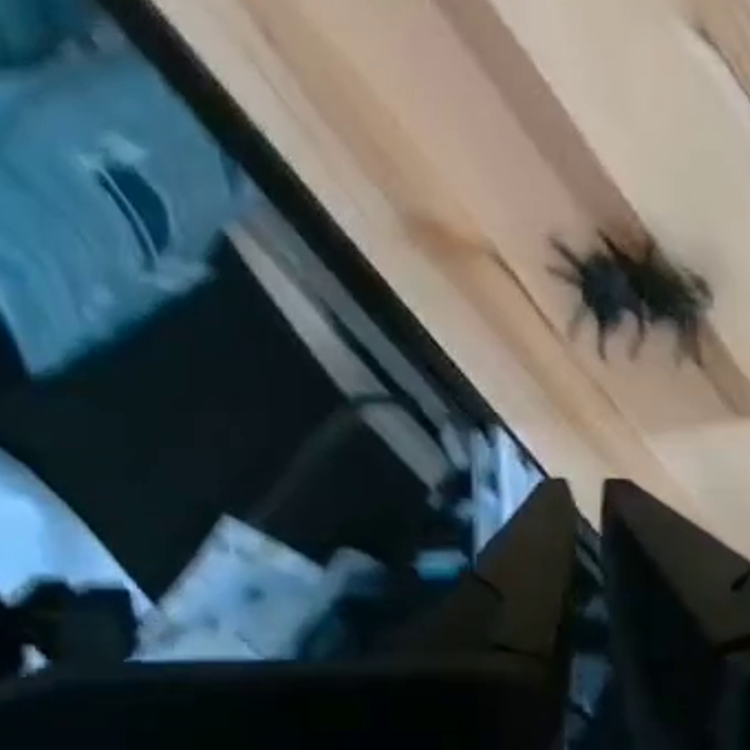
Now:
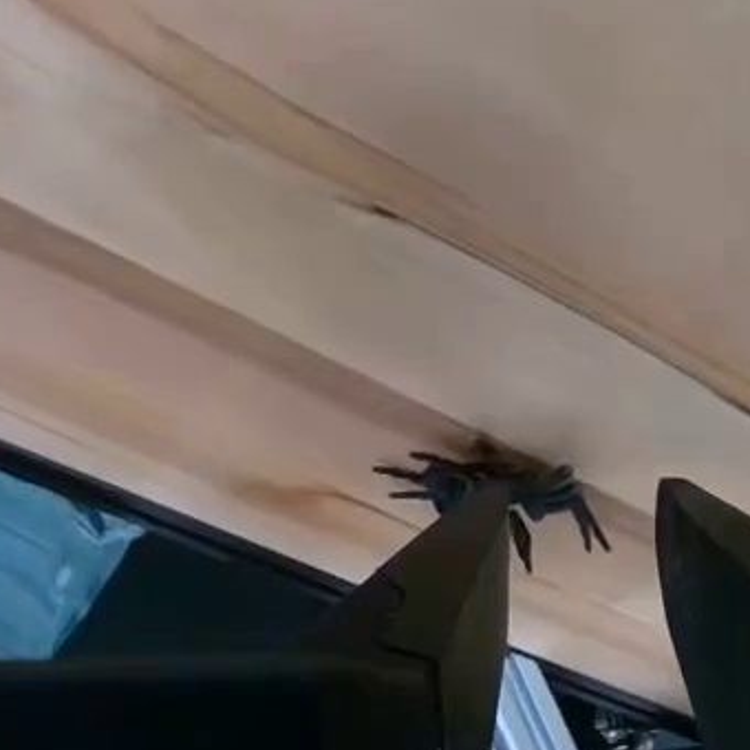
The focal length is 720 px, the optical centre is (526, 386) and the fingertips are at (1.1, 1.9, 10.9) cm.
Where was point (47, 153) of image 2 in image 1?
out of view
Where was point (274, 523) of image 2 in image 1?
[419, 269]
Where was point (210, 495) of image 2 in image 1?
[388, 225]
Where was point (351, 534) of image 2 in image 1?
[478, 300]
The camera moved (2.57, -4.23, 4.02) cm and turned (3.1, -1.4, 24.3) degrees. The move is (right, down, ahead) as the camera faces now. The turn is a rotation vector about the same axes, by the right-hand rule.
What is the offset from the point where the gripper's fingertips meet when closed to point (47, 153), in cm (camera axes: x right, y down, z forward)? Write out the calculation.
Match in image 1: out of view, so can't triangulate
Depth by eye ~ 9.4 cm
Right of the camera = (x - centre x) * depth / focal length = (47 - 526) * 9.4 / 720 = -6.3 cm
Down from the camera = (y - centre y) * depth / focal length = (153 - 386) * 9.4 / 720 = -3.0 cm
From the fingertips = (right, down, depth) - fingertips = (-6.3, -3.0, 9.4) - (1.1, 1.9, 10.9) = (-7.4, -4.9, -1.5) cm
Between the fingers? no
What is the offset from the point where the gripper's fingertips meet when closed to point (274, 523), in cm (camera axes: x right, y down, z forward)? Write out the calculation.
Match in image 1: (419, 269)
Lens distortion: small
With the camera's turn undone = (419, 269) rotated by (-3.1, 1.4, -24.3) degrees = (407, 358)
Disparity in y = 358 - 523 = -165 px
Pixels from centre = 358 - 386 = -28 px
Depth = (focal length * move down - pixels from centre * move ahead) / disparity = (720 * (-4.23) - (-28) * 4.02) / (-165) = (-3045.6 - (-112.56)) / (-165) = -2933.04 / (-165) = 17.8 cm
Right of the camera = (x - centre x) * depth / focal length = (274 - 526) * 17.8 / 720 = -6.2 cm
Down from the camera = (y - centre y) * depth / focal length = (523 - 386) * 17.8 / 720 = 3.4 cm
From the fingertips = (right, down, depth) - fingertips = (-6.2, 3.4, 17.8) - (1.1, 1.9, 10.9) = (-7.3, 1.5, 6.9) cm
Between the fingers? no
